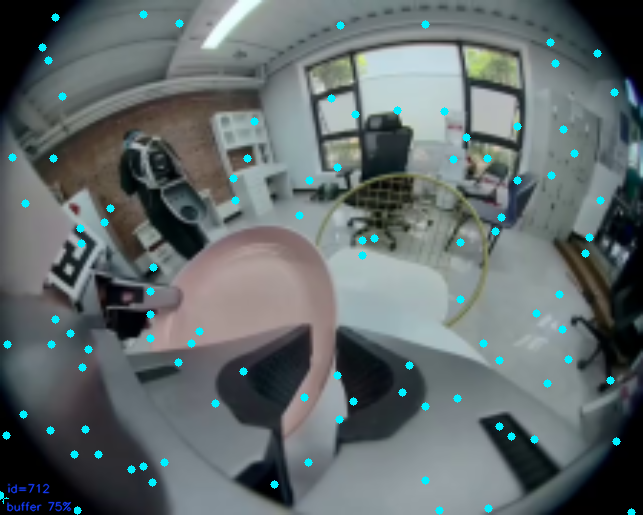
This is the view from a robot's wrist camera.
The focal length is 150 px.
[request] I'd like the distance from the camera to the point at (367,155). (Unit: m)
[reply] 1.31 m
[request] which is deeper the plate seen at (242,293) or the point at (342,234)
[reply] the point at (342,234)
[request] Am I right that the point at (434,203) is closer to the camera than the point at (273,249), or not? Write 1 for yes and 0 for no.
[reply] 0
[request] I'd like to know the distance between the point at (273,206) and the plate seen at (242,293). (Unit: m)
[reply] 2.94 m
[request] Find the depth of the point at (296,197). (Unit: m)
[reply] 3.02 m
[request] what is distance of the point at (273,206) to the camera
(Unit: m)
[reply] 2.81 m
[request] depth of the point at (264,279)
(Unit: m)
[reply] 0.15 m
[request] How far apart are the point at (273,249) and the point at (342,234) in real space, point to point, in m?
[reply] 1.48 m
